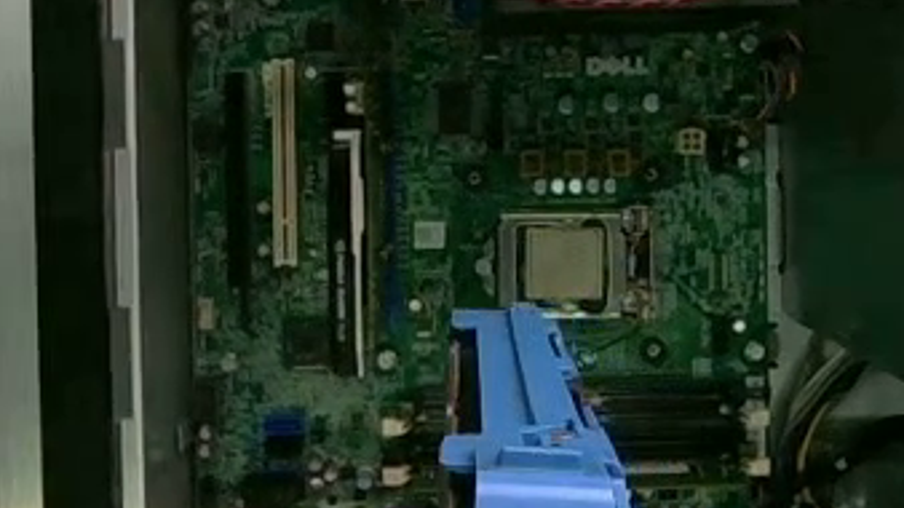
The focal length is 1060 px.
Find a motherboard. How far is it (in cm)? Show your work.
Position in the image: (421, 143)
Endpoints: (192, 248), (767, 239)
Span in the image = √((767 − 192)² + (248 − 239)²) = 575 px
True span ≈ 24.3 cm
Distance from the camera = focal length × true span / span in the image = 1060 × 24.3 / 575 = 44.8 cm
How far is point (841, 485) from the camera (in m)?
0.46
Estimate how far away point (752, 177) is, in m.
0.45
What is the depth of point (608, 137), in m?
0.45
